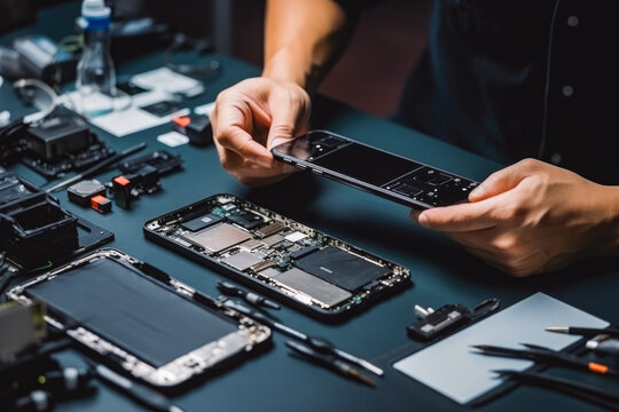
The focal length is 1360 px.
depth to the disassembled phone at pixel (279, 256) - 73.1 cm
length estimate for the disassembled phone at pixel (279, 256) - 14.6 cm
